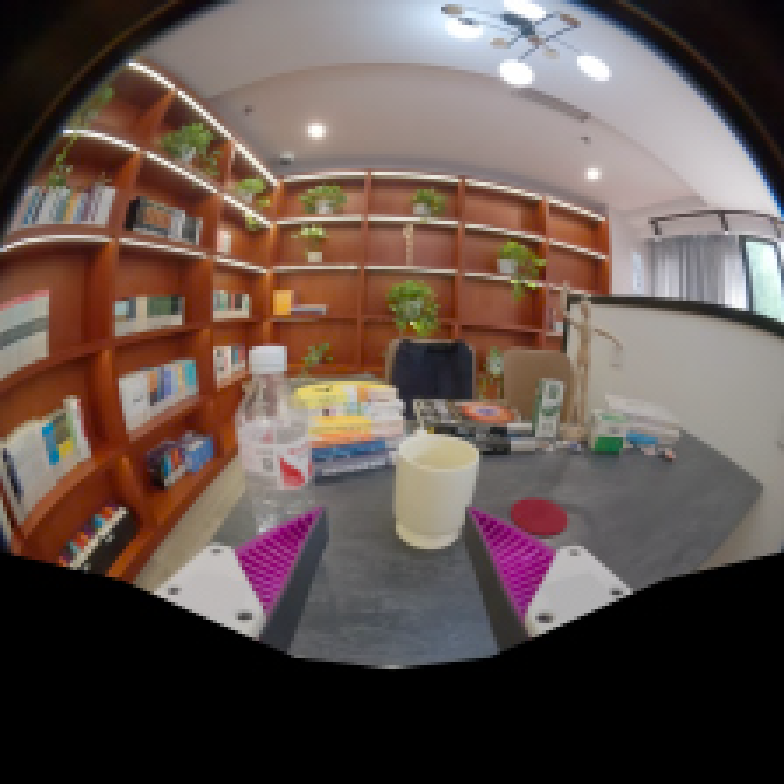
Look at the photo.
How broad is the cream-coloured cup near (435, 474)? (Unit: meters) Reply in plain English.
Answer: The estimated width of the cream-coloured cup near (435, 474) is 0.08 m.
